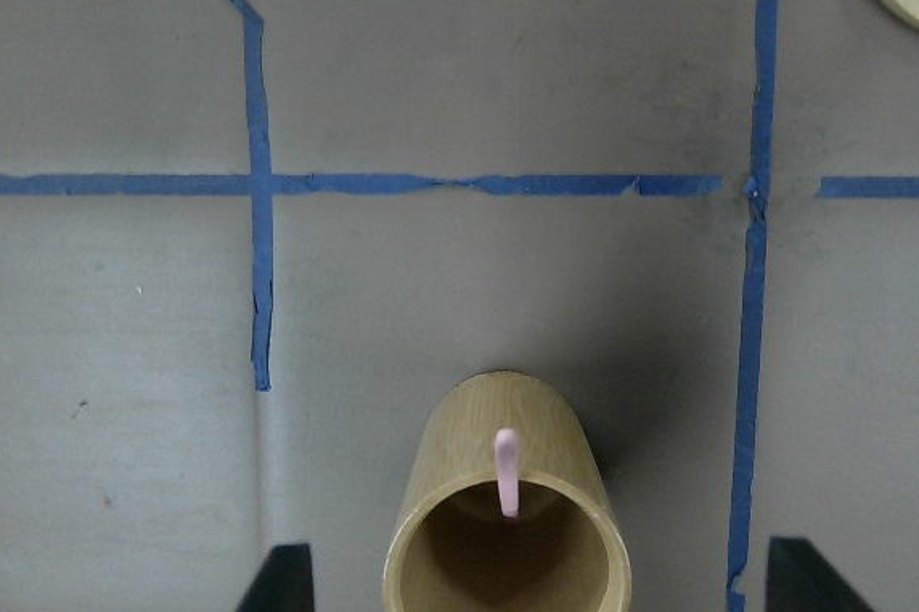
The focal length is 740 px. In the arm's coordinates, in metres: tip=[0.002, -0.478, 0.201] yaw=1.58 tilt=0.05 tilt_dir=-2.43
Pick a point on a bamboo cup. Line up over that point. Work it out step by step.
Bamboo cup: pixel (494, 593)
Where the gripper would land: (525, 438)
Error right in the image ≈ -0.013 m
Error up in the image ≈ -0.075 m
Image right, in the arm's axes = (cos(yaw), sin(yaw)) = (cos(1.58), sin(1.58)) = (-0.009, 1.000)
Image up, in the arm's axes = (-sin(yaw), cos(yaw)) = (-1.000, -0.009)
Move = error right × image right + error up × image up = -0.013 × (-0.009, 1.000) + (-0.075) × (-1.000, -0.009) = (0.075, -0.012) m
Goal = tip + move = (0.002, -0.478) + (0.075, -0.012) = (0.077, -0.490) m
Length of the move = √(0.075² + (-0.012)²) = 0.076 m
Lined up before the move (within 0.02 m)? 0.076 ≥ 0.02, so no
